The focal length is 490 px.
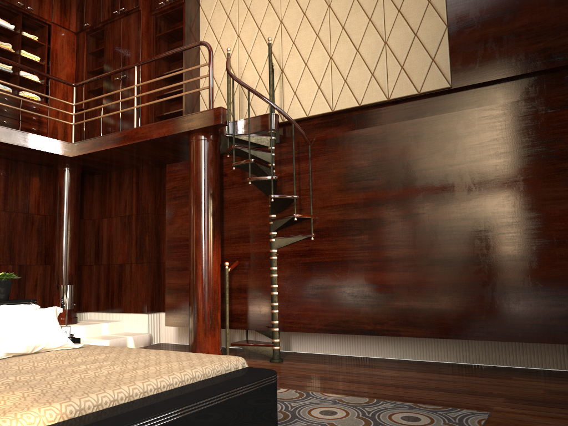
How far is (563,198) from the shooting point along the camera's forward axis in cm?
349

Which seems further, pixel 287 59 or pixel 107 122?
pixel 107 122

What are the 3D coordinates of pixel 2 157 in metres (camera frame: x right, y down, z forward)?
(-3.22, -0.63, 5.63)

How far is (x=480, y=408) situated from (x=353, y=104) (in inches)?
124

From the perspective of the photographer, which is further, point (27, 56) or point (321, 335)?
point (27, 56)

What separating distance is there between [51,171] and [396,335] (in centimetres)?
464

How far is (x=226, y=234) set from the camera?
501 cm

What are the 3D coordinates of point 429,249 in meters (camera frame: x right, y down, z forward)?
(1.16, 0.30, 3.94)

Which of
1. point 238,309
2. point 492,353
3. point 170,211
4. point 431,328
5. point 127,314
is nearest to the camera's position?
point 431,328

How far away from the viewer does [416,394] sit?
323 centimetres

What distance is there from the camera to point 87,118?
258 inches

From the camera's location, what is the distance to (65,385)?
1.96 meters

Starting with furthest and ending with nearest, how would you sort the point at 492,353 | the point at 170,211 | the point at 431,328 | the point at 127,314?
the point at 127,314 → the point at 170,211 → the point at 492,353 → the point at 431,328

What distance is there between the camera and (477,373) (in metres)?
3.85

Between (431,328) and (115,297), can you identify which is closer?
(431,328)

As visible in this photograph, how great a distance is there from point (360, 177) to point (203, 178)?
1.52 m

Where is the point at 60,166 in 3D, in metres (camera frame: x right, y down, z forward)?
(-2.70, -0.57, 5.94)

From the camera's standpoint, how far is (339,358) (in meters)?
4.67

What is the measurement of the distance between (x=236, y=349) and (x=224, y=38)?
3.69 metres

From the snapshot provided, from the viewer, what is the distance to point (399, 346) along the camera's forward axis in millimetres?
4570

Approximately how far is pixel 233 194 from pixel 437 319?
91.0 inches

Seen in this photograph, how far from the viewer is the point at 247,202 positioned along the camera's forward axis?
16.1 ft

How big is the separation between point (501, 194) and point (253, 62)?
329cm
